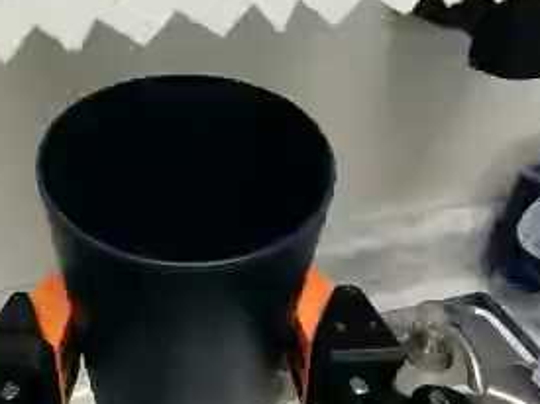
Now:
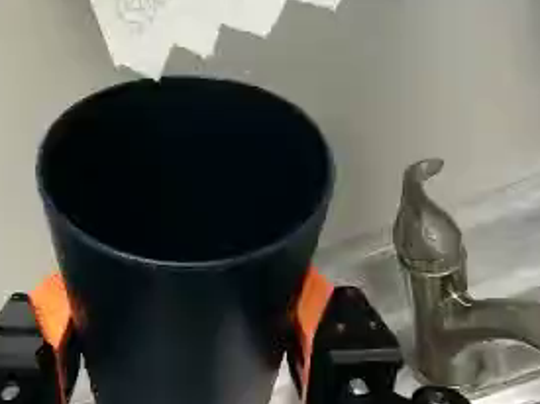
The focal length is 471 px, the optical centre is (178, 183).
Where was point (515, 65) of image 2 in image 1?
[360, 127]
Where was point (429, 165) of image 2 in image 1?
hidden
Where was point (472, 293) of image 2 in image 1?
hidden
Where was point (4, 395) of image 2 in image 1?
on the gripper
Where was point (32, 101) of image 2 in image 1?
out of view
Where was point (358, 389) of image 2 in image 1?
on the gripper
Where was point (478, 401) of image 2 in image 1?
out of view
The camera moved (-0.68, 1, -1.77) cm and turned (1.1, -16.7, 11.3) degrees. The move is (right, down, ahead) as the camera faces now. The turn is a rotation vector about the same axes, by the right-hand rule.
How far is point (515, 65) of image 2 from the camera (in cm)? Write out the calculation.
Same point in image 1: (360, 127)
Lens distortion: small
Without the rotation = (360, 127) rotated by (-1.1, 16.7, -11.3) degrees = (524, 72)
Disparity in x = 524 − 515 = 9 px, too small to triangulate
Depth ≈ 40.1 cm
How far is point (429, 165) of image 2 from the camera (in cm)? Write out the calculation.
Same point in image 1: hidden, so can't triangulate
Depth ≈ 29.0 cm
